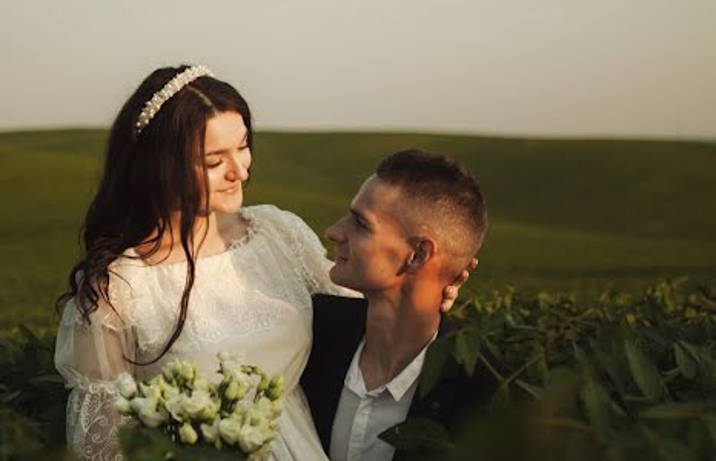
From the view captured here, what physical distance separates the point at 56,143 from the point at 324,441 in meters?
74.1

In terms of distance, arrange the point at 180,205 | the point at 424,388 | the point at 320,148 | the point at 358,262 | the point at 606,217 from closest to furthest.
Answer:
the point at 424,388
the point at 358,262
the point at 180,205
the point at 606,217
the point at 320,148

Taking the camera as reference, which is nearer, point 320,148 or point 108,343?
point 108,343

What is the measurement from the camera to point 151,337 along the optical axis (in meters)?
3.60

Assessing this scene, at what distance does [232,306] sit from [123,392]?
1302mm

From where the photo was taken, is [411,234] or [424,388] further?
[411,234]

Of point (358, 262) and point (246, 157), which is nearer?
point (358, 262)

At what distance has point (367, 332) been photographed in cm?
348

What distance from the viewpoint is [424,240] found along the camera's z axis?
3322 mm

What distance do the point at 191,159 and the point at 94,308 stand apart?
2.70 feet

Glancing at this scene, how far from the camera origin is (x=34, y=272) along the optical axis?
941 inches

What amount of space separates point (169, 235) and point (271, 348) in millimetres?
708

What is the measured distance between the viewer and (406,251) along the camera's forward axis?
3320mm

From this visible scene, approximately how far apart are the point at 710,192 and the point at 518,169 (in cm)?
1105

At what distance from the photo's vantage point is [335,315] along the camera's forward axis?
3703mm

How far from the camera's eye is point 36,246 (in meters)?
30.6

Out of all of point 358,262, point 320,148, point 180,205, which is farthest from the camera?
point 320,148

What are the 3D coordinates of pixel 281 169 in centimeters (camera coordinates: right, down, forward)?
(-471, -374, 6060)

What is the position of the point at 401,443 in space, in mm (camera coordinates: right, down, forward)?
(90, 450, 2139)

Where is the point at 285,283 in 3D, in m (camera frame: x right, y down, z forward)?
(-0.29, 0.21, 3.95)

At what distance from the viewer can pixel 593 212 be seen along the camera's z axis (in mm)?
46446

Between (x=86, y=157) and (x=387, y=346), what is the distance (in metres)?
59.8

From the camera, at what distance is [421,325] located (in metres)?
3.34
